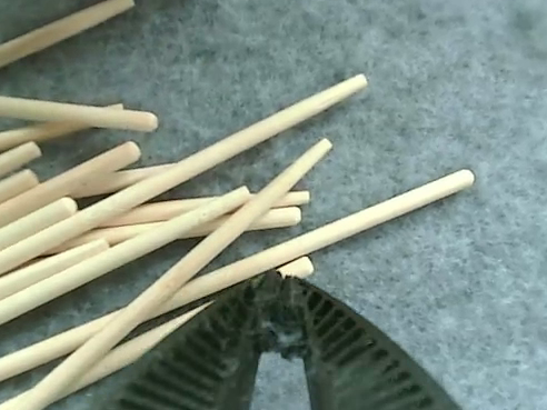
Find out if the surface at (42, 290) is farther than 2.3 inches from the camera
yes

How far is the surface at (42, 290) from the surface at (374, 131) (inches)?
4.2

How far away from the viewer does the surface at (52, 40) sit (inches)?
6.2

